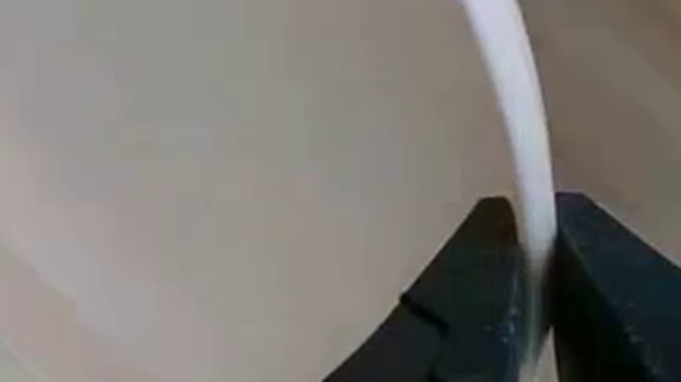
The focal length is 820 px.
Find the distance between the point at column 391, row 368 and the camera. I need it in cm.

around 6.4 cm

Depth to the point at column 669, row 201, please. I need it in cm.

around 33.2 cm

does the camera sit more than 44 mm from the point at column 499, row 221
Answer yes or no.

yes

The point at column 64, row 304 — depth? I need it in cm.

around 18.1 cm

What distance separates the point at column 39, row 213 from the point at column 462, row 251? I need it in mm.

around 119 mm

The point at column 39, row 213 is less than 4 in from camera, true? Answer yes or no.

no

